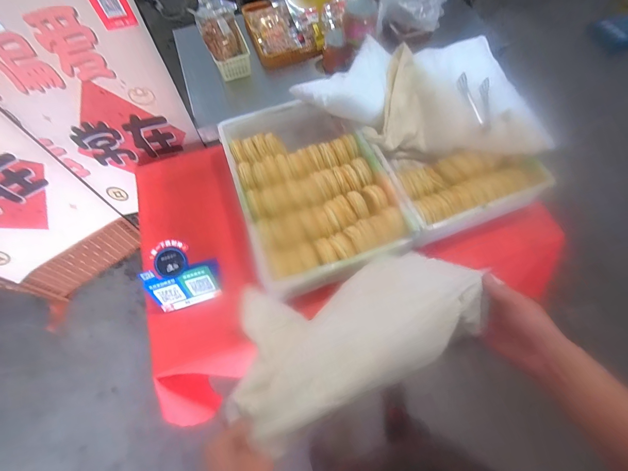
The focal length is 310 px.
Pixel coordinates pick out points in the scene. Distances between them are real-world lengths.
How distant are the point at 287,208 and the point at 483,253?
2.238ft

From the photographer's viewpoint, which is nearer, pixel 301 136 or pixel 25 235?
pixel 301 136

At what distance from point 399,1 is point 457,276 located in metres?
1.084

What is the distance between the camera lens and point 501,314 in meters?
0.444

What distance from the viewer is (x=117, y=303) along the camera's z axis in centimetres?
167.2

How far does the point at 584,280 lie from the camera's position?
1407 millimetres

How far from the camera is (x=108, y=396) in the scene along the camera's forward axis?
154.9 cm

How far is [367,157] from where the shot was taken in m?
0.913

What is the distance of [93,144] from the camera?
1077 mm

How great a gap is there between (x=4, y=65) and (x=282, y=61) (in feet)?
2.754

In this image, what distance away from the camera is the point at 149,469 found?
1.459 m

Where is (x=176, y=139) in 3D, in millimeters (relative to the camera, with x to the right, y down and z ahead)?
(-497, -346, 1112)

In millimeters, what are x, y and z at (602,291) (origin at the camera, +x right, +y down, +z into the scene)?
(1304, 252, 1389)

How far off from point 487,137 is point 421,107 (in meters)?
0.225

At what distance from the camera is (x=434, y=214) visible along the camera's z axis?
847 millimetres

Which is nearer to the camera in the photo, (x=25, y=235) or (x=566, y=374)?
(x=566, y=374)

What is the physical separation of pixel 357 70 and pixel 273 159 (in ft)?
1.232

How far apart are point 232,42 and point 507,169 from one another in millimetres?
1002

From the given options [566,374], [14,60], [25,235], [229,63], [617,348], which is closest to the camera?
[566,374]

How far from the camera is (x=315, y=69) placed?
1246 millimetres

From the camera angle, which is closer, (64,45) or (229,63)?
(64,45)

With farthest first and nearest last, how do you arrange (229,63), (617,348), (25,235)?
(617,348) > (25,235) > (229,63)

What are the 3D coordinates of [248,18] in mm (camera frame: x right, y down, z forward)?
(-258, -860, 1218)
